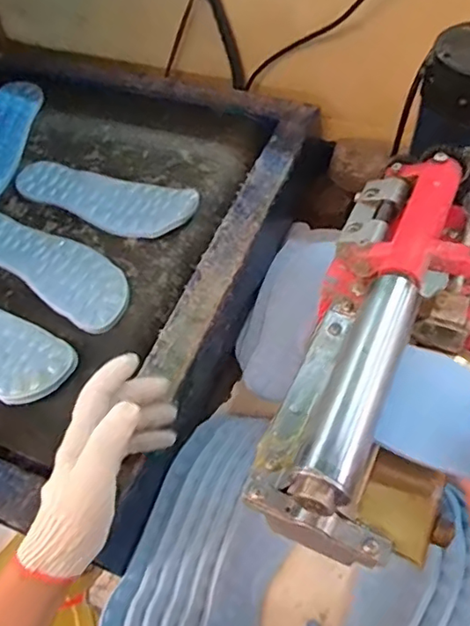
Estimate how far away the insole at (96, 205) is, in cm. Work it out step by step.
Edge pixels: (15, 178), (195, 212)
Real size ≈ 21.9 cm
Size in the image = √((195 − 15)² + (212 − 178)²) = 183 px
Focal length ≈ 570 px
Depth = focal length × real size ÷ size in the image = 570 × 21.9 ÷ 183 = 68.2 cm
